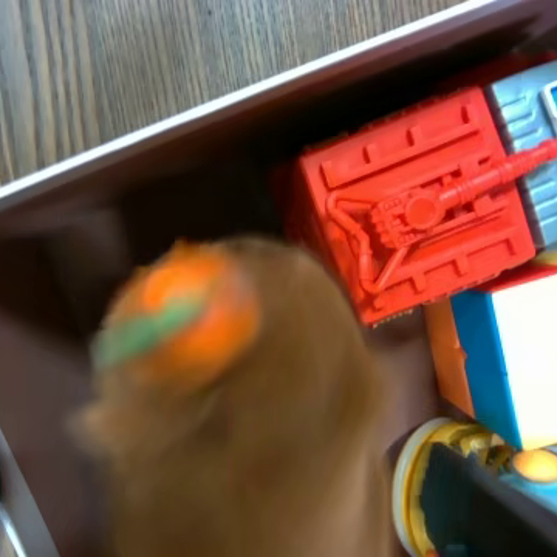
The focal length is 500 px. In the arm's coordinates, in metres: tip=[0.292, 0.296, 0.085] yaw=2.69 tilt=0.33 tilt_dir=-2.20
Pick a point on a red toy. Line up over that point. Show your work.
Red toy: at (412, 218)
Where the gripper would land: (212, 408)
Error right in the image ≈ 0.048 m
Error up in the image ≈ 0.046 m
Image right, in the arm's axes = (cos(yaw), sin(yaw)) = (cos(2.69), sin(2.69)) = (-0.900, 0.436)
Image up, in the arm's axes = (-sin(yaw), cos(yaw)) = (-0.436, -0.900)
Move = error right × image right + error up × image up = 0.048 × (-0.900, 0.436) + 0.046 × (-0.436, -0.900) = (-0.063, -0.020) m
Goal = tip + move = (0.292, 0.296) + (-0.063, -0.020) = (0.229, 0.276) m
Distance to move = √((-0.063)² + (-0.020)²) = 0.066 m
Lined up before moving (within 0.02 m)? 0.066 ≥ 0.02, so no
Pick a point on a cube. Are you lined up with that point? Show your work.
Cube: at (553, 341)
Where the gripper would land: (212, 408)
Error right in the image ≈ 0.098 m
Error up in the image ≈ 0.012 m
Image right, in the arm's axes = (cos(yaw), sin(yaw)) = (cos(2.69), sin(2.69)) = (-0.900, 0.436)
Image up, in the arm's axes = (-sin(yaw), cos(yaw)) = (-0.436, -0.900)
Move = error right × image right + error up × image up = 0.098 × (-0.900, 0.436) + 0.012 × (-0.436, -0.900) = (-0.093, 0.032) m
Goal = tip + move = (0.292, 0.296) + (-0.093, 0.032) = (0.199, 0.328) m
Distance to move = √((-0.093)² + 0.032²) = 0.098 m
Lined up (within 0.02 m)? 0.098 ≥ 0.02, so no
